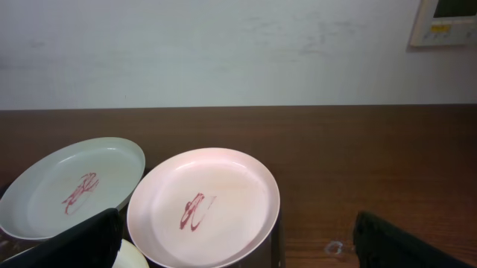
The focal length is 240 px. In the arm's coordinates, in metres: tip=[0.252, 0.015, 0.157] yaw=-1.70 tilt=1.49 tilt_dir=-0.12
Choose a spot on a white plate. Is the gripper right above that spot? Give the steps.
White plate: pixel (204, 207)
Spot straight below the gripper: below the picture
Error right in the picture ~ -0.050 m
Error up in the picture ~ 0.161 m
Picture right, in the arm's axes = (cos(yaw), sin(yaw)) = (cos(-1.70), sin(-1.70)) = (-0.129, -0.992)
Picture up, in the arm's axes = (-sin(yaw), cos(yaw)) = (0.992, -0.129)
Move = error right * picture right + error up * picture up = -0.050 * (-0.129, -0.992) + 0.161 * (0.992, -0.129) = (0.166, 0.029) m
Target = tip + move = (0.252, 0.015) + (0.166, 0.029) = (0.418, 0.044) m
Distance to move = sqrt(0.166**2 + 0.029**2) = 0.169 m
Lined up (within 0.02 m)? 0.169 >= 0.02, so no
